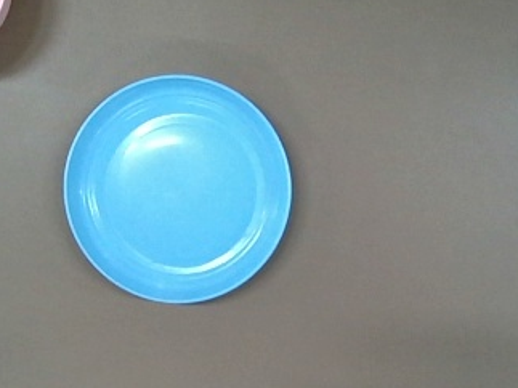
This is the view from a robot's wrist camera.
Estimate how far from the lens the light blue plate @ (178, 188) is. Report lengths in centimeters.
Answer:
The distance from the camera to the light blue plate @ (178, 188) is 56 cm.
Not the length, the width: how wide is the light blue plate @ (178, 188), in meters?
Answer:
For the light blue plate @ (178, 188), the width is 0.20 m.
